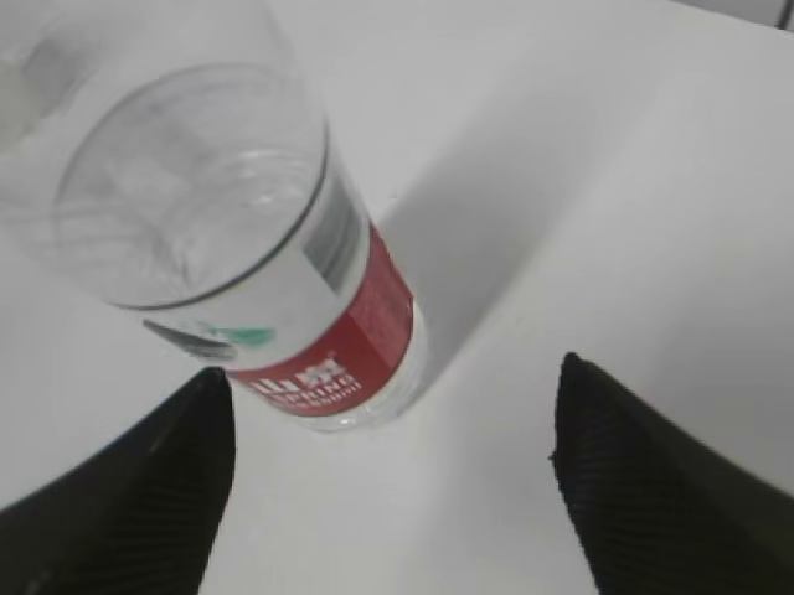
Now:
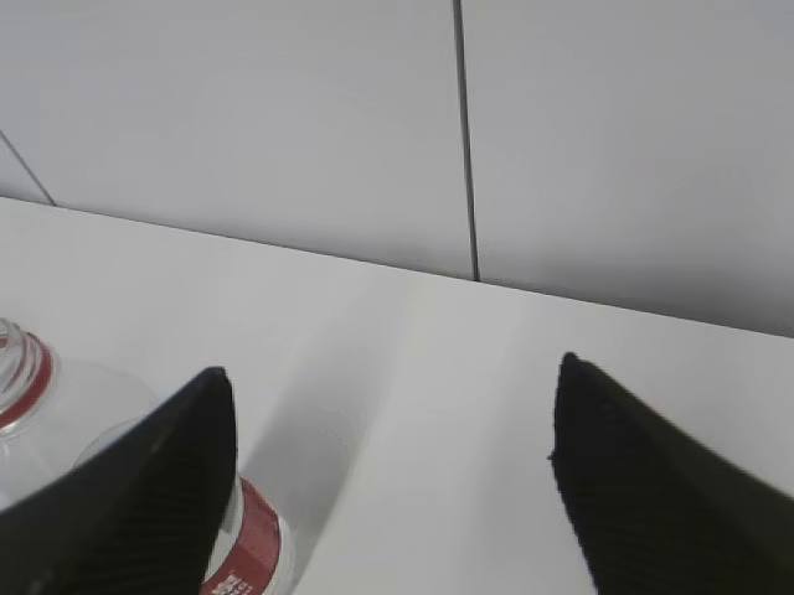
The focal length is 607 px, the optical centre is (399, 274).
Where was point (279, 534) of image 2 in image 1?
[412, 324]
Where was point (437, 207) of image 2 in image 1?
out of view
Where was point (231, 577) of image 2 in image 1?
[330, 361]
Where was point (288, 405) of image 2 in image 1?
[449, 166]
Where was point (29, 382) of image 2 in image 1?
out of view
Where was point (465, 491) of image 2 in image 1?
[708, 338]
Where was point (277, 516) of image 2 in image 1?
[412, 298]
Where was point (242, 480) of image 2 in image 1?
[370, 223]
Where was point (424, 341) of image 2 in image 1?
[678, 109]
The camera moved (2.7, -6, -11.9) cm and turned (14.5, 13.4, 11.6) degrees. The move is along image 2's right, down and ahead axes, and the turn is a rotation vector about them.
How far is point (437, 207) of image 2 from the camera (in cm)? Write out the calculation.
In image 1: out of view, so can't triangulate
Depth by eye ≈ 41.3 cm
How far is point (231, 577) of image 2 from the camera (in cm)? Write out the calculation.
In image 1: (330, 361)
Lens distortion: small
Corrected for the turn = (330, 361) rotated by (-14.5, -13.4, -11.6) degrees = (207, 567)
Parallax in x = 207 − 231 = -24 px
Pixels from centre = 207 − 399 = -192 px
Depth = (focal length × move right − pixels from centre × move ahead) / parallax = (607 × 2.7 − (-192) × (-11.9)) / (-24) = (1638.9 − 2284.8) / (-24) = -645.9 / (-24) = 26.9 cm
